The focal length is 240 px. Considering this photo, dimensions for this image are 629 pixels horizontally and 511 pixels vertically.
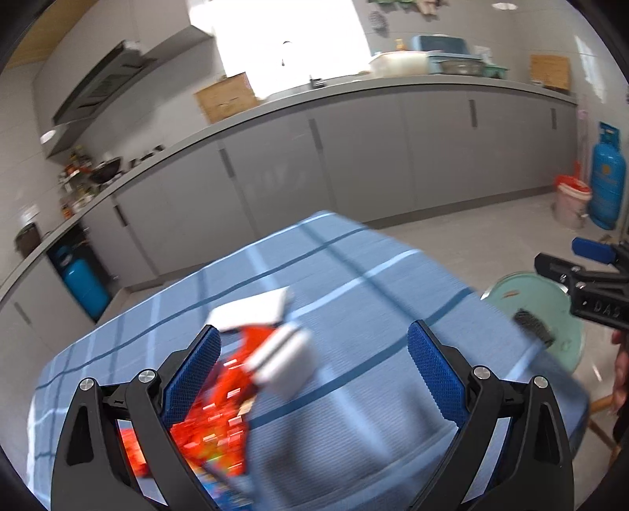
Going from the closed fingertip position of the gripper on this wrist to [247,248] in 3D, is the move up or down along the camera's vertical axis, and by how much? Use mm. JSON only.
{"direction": "up", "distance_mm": 54}

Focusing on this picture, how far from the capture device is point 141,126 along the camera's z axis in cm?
131.3

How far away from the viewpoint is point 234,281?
1.208 feet

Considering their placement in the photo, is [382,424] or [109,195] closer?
[382,424]

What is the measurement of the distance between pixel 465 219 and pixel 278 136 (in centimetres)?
105.0

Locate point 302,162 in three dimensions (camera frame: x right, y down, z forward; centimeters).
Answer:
(-4.2, -43.6, 104.7)

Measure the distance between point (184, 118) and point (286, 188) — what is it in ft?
3.410

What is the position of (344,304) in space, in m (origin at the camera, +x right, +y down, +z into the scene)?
(0.038, 0.053, 0.274)

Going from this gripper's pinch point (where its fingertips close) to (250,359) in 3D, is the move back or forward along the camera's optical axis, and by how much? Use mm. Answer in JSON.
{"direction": "forward", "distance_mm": 49}

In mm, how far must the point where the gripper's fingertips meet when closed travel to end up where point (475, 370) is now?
88

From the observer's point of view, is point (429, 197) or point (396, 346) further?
point (429, 197)

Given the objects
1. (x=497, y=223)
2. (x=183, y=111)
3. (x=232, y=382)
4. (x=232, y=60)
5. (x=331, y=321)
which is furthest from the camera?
(x=183, y=111)

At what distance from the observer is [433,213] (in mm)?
1195

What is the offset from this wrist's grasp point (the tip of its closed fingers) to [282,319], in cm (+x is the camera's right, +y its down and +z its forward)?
(-3.5, 3.7, 15.0)

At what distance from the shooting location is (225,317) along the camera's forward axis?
0.279 metres

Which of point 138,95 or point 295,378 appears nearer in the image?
point 295,378

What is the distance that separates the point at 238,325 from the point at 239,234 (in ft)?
3.473

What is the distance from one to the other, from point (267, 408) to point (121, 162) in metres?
1.982

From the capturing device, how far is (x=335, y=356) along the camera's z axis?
8.78 inches

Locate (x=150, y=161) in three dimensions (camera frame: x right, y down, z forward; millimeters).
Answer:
(-836, -501, 983)

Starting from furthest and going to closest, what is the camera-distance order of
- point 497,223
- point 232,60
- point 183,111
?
1. point 183,111
2. point 232,60
3. point 497,223

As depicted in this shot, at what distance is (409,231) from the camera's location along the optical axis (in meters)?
1.187

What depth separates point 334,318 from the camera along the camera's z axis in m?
0.262

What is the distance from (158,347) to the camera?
0.283 metres

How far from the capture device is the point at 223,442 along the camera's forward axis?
0.153 meters

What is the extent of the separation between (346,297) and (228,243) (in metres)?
1.132

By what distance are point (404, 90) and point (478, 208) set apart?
2.622ft
